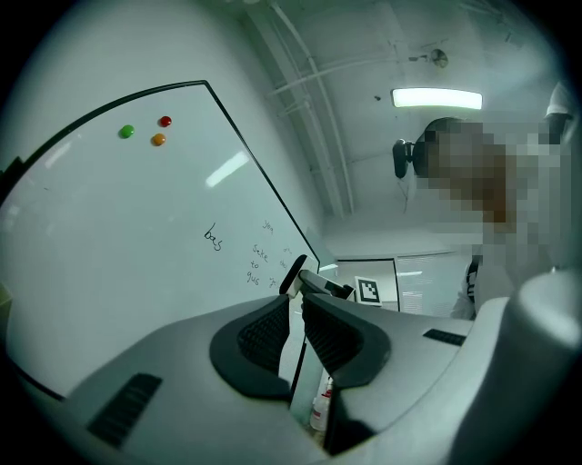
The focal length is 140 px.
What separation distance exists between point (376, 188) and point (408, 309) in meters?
2.086

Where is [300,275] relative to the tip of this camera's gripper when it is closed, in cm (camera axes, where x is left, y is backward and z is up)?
(-1.1, -17.6, -4.5)

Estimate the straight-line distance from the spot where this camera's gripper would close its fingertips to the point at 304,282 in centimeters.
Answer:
18.8

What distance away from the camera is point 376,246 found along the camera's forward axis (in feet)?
7.016

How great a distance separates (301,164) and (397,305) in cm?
241.5

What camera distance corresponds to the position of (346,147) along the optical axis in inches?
75.62

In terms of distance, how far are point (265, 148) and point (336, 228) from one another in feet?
6.620

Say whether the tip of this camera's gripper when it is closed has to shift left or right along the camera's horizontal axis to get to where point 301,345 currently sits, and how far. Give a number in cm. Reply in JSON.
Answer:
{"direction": "right", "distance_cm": 4.7}

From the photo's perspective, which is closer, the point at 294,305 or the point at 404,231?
the point at 294,305

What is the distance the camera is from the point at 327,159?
1.718 meters

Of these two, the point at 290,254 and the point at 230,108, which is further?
the point at 230,108

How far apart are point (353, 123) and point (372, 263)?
215.7 centimetres

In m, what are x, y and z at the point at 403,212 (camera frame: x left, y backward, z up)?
(-2.152, -2.213, 0.349)

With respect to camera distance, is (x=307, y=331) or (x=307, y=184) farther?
(x=307, y=184)

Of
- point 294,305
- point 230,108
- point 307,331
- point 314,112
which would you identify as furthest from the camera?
point 314,112

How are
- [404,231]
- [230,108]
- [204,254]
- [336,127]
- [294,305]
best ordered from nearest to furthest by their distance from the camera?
[204,254]
[294,305]
[230,108]
[336,127]
[404,231]

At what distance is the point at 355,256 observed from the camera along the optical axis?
2132 millimetres

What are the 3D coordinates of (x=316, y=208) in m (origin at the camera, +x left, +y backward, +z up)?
(-0.445, -2.477, 0.399)

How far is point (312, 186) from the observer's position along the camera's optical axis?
7.784 feet

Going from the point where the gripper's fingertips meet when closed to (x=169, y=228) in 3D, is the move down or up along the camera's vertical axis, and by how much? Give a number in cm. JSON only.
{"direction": "up", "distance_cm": 5.7}

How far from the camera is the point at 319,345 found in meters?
0.083

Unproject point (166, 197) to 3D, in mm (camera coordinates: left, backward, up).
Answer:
(278, -239, 73)

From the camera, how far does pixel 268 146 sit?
1.212 m

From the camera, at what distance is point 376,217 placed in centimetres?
241.1

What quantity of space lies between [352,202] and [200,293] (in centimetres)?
265.4

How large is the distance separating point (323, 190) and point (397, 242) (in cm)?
165.8

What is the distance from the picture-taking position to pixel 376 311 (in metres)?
0.069
